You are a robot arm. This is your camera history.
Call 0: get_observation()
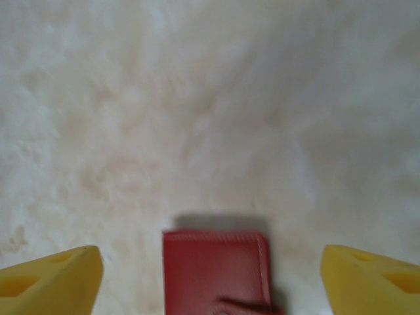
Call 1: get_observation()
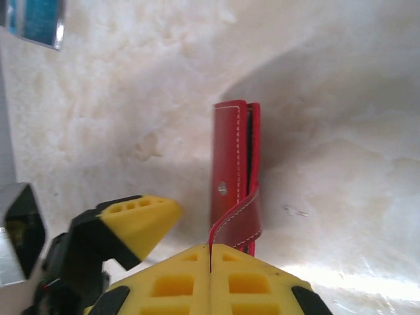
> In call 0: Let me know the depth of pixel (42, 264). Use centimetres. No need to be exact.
8 cm or so.
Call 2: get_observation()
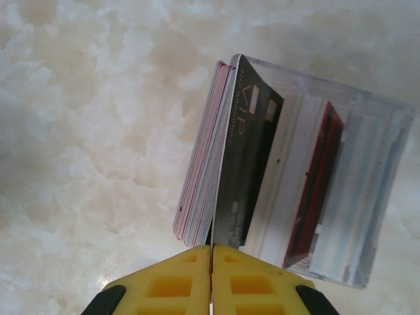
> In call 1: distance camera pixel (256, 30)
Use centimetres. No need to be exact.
18 cm or so.
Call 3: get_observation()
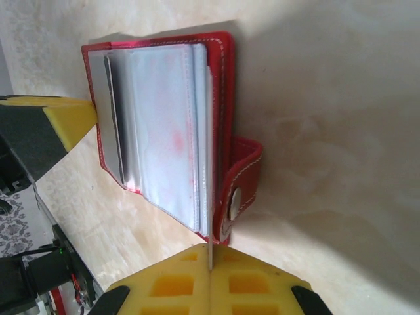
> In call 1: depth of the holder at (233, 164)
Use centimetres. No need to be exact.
Roughly 14 cm from the viewpoint.
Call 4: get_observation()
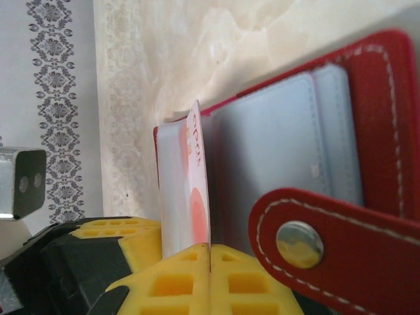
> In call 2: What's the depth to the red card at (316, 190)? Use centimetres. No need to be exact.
It's roughly 12 cm from the lens.
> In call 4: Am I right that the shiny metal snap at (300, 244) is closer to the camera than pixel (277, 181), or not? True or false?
True
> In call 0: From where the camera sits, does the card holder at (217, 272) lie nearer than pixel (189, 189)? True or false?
True
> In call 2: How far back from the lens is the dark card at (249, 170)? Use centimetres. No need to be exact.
About 11 cm.
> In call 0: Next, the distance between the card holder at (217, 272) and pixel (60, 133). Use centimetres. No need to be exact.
The distance is about 23 cm.
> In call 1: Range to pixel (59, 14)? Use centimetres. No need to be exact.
It's roughly 36 cm from the lens.
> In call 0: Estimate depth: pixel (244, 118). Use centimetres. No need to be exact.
About 17 cm from the camera.
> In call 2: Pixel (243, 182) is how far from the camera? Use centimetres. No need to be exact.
About 11 cm.
